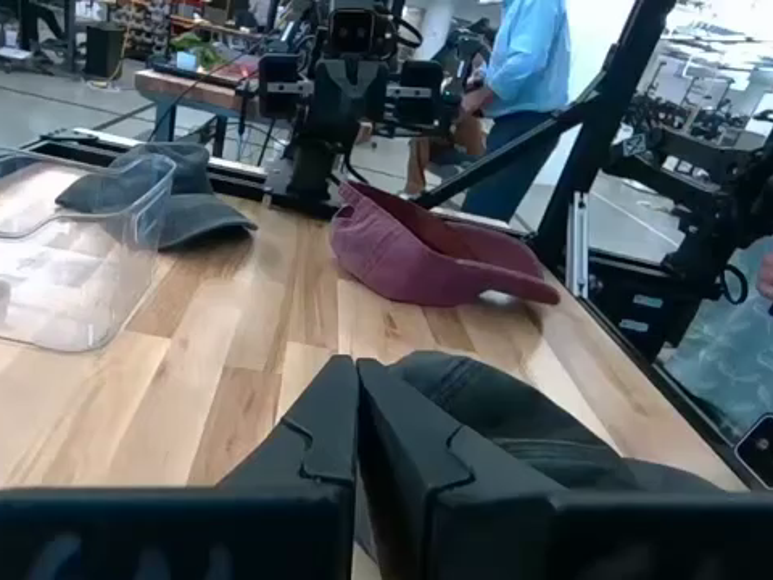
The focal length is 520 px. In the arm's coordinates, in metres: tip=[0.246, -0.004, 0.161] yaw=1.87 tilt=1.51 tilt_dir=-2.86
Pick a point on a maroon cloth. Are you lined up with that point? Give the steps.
Maroon cloth: pixel (429, 260)
Going straight down, the gripper lands: below the image
Error right in the image ≈ 0.127 m
Error up in the image ≈ 0.407 m
Image right, in the arm's axes = (cos(yaw), sin(yaw)) = (cos(1.87), sin(1.87)) = (-0.295, 0.956)
Image up, in the arm's axes = (-sin(yaw), cos(yaw)) = (-0.956, -0.295)
Move = error right × image right + error up × image up = 0.127 × (-0.295, 0.956) + 0.407 × (-0.956, -0.295) = (-0.427, 0.001) m
Target = tip + move = (0.246, -0.004) + (-0.427, 0.001) = (-0.181, -0.003) m
Length of the move = √((-0.427)² + 0.001²) = 0.427 m
Lined up (within 0.02 m)? 0.427 ≥ 0.02, so no
